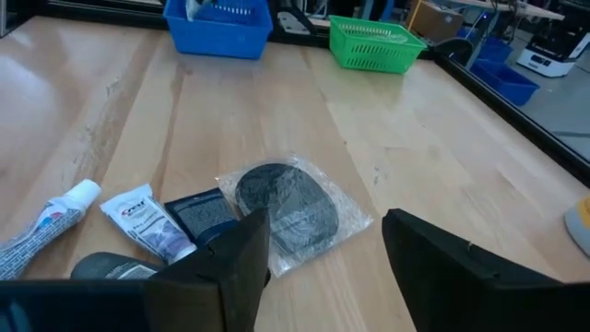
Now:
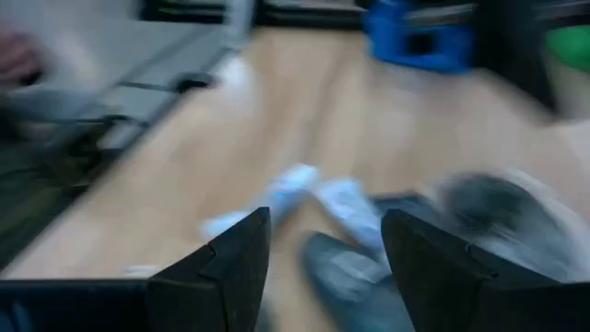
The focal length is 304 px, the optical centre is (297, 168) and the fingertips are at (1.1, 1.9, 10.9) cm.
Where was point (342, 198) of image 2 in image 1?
[128, 209]
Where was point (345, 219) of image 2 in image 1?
[131, 231]
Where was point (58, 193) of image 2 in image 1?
out of view
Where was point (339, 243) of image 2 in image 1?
[129, 259]
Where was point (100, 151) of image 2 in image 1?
out of view
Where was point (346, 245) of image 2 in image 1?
[135, 260]
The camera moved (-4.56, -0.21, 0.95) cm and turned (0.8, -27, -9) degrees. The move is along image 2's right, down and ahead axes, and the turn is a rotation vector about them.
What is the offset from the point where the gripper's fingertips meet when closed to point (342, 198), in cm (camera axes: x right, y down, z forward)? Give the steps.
Match in image 1: (128, 209)
Lens distortion: small
Without the rotation = (128, 209) rotated by (-0.8, 27, 9) degrees = (281, 195)
Parallax in x = 281 - 342 = -61 px
Pixels from centre = 281 - 297 = -16 px
Depth = (focal length * move right - pixels from centre * move ahead) / parallax = (304 * (-4.56) - (-16) * 0.95) / (-61) = (-1386.24 - (-15.2)) / (-61) = -1371.04 / (-61) = 22.5 cm
Right of the camera = (x - centre x) * depth / focal length = (342 - 297) * 22.5 / 304 = 3.3 cm
Down from the camera = (y - centre y) * depth / focal length = (198 - 168) * 22.5 / 304 = 2.2 cm
Offset = (right, down, depth) - fingertips = (3.3, 2.2, 22.5) - (1.1, 1.9, 10.9) = (2.2, 0.3, 11.6) cm
Would the fingertips close on that exact spot? no
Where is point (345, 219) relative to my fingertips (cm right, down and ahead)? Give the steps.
Match in image 1: (131, 231)
Lens distortion: small
Without the rotation = (131, 231) rotated by (-0.8, 27, 9) degrees = (281, 214)
Parallax in x = 281 - 345 = -64 px
Pixels from centre = 281 - 297 = -16 px
Depth = (focal length * move right - pixels from centre * move ahead) / parallax = (304 * (-4.56) - (-16) * 0.95) / (-64) = (-1386.24 - (-15.2)) / (-64) = -1371.04 / (-64) = 21.4 cm
Right of the camera = (x - centre x) * depth / focal length = (345 - 297) * 21.4 / 304 = 3.4 cm
Down from the camera = (y - centre y) * depth / focal length = (219 - 168) * 21.4 / 304 = 3.6 cm
Offset = (right, down, depth) - fingertips = (3.4, 3.6, 21.4) - (1.1, 1.9, 10.9) = (2.3, 1.7, 10.5) cm
Would the fingertips close on that exact spot? no
